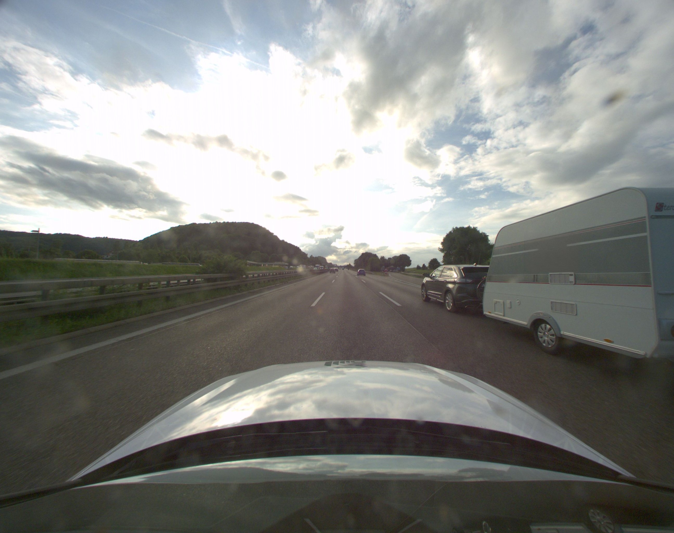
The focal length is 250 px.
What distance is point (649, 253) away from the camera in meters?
2.85

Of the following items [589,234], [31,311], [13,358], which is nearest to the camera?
[589,234]

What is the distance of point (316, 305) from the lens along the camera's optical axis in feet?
33.9

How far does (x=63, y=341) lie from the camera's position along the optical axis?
17.8 feet

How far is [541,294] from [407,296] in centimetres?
903

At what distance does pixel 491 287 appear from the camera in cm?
683

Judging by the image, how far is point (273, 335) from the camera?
5.79 metres

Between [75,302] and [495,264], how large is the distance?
11.2 meters

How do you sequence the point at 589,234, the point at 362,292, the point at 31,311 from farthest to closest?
the point at 362,292 > the point at 31,311 > the point at 589,234

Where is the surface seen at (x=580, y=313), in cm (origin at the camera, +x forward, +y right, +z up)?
(378, 358, -72)

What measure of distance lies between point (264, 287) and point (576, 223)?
18.6 meters

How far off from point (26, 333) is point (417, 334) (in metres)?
8.18

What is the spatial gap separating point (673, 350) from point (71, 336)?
1008cm

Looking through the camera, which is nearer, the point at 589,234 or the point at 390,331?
the point at 589,234

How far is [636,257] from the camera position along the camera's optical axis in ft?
9.98

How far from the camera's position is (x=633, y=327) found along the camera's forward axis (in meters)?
3.06

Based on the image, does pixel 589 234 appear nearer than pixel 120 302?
Yes

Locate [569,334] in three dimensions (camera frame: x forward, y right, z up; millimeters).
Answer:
(3954, 3574, -1069)

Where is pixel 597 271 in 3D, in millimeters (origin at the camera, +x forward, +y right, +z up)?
(3503, 3550, -88)

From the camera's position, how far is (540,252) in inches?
178

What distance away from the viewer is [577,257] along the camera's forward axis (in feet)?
12.5

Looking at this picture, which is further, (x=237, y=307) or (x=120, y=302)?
(x=237, y=307)

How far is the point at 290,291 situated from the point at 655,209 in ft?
52.4
